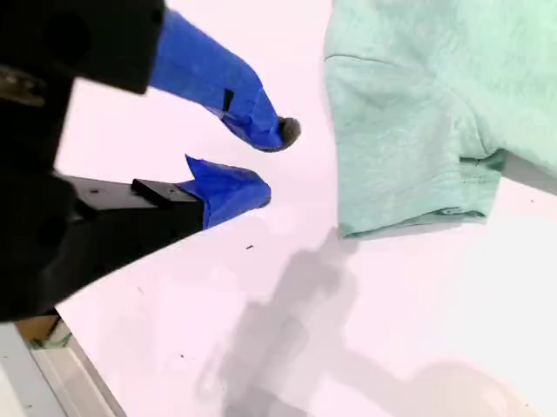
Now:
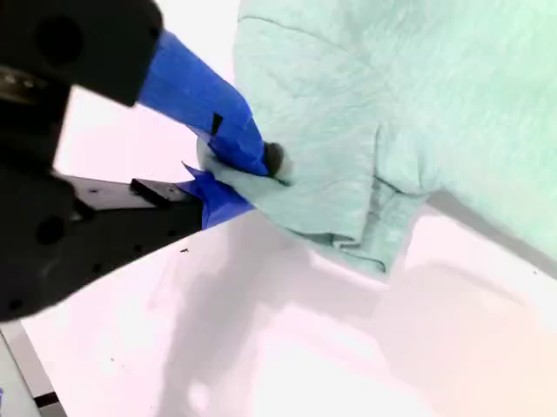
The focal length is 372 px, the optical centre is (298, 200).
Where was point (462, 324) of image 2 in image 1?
[480, 248]
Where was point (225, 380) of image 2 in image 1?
[292, 344]
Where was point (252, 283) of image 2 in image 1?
[304, 258]
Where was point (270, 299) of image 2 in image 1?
[321, 267]
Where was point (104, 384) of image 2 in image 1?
[176, 380]
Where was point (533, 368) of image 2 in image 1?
[539, 269]
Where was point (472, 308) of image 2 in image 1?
[485, 235]
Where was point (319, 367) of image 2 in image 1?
[372, 311]
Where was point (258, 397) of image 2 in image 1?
[323, 350]
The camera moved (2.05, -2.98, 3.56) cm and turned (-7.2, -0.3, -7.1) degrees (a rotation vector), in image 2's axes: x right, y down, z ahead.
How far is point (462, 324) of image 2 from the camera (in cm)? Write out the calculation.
Same point in image 1: (480, 248)
Lens distortion: too large to triangulate
Depth ≈ 11.3 cm
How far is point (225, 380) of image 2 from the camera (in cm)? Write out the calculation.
Same point in image 1: (292, 344)
Lens distortion: too large to triangulate
Depth ≈ 16.2 cm
